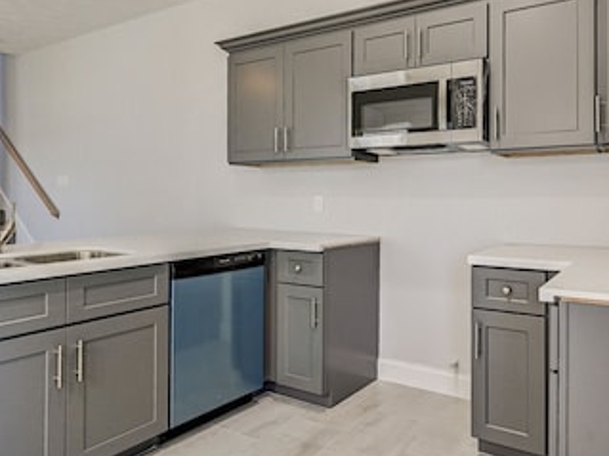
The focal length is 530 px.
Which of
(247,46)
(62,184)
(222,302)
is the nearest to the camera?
(222,302)

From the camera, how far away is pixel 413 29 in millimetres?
2620

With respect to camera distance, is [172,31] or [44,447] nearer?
[44,447]

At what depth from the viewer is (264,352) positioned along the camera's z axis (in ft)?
9.89

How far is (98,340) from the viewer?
2146mm

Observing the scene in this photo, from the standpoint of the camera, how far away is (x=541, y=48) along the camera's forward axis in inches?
89.0

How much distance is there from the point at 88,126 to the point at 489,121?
398 cm

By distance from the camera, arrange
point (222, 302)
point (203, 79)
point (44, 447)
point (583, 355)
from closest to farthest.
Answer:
point (583, 355) → point (44, 447) → point (222, 302) → point (203, 79)

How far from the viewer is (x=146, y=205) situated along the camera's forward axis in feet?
15.3

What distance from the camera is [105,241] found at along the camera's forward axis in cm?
280

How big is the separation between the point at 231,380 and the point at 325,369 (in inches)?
19.1

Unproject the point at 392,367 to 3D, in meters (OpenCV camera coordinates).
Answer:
(0.54, 0.83, 3.24)

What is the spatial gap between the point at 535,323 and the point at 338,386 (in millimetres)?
1219

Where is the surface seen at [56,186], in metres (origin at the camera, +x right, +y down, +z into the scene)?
(-2.50, -0.45, 5.48)

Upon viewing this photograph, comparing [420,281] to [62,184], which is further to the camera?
[62,184]

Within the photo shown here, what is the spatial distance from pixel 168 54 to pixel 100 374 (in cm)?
298

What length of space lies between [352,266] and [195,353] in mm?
972

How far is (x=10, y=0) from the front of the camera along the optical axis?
422cm

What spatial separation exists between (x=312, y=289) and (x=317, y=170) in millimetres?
954

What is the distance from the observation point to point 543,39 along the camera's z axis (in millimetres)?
2251

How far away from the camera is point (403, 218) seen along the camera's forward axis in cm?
313

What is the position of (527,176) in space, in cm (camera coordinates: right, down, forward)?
(118, -28, 268)
